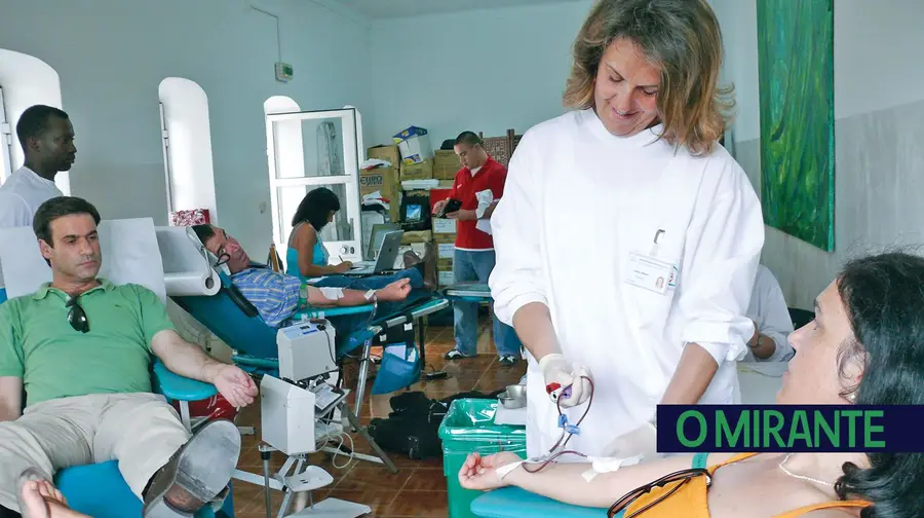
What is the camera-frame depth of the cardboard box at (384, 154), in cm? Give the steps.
Edges: (367, 148), (401, 160)
True size parallel to the image plane ≈ 37.2 cm
Size in the image = sqrt((401 - 367)^2 + (160 - 148)^2) = 36 px
Focal length ≈ 750 px
Depth = focal length * true size / size in the image = 750 * 37.2 / 36 = 775.0 cm
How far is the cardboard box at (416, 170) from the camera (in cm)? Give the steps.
Edges: (400, 170), (433, 168)
True size parallel to the image plane ≈ 34.0 cm
Size in the image = sqrt((433 - 400)^2 + (170 - 168)^2) = 33 px
Depth = focal length * true size / size in the image = 750 * 34.0 / 33 = 772.7 cm
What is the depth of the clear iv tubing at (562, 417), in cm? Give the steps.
Edges: (547, 382), (537, 472)
True size parallel to the image plane ≈ 16.1 cm
Size in the image = sqrt((547 - 537)^2 + (472 - 382)^2) = 91 px
Depth = focal length * true size / size in the image = 750 * 16.1 / 91 = 132.7 cm
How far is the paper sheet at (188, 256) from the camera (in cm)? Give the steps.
Edges: (187, 226), (187, 296)
True size parallel to the image plane ≈ 27.0 cm
Size in the image = 296 - 226 = 70 px
Depth = focal length * true size / size in the image = 750 * 27.0 / 70 = 289.3 cm
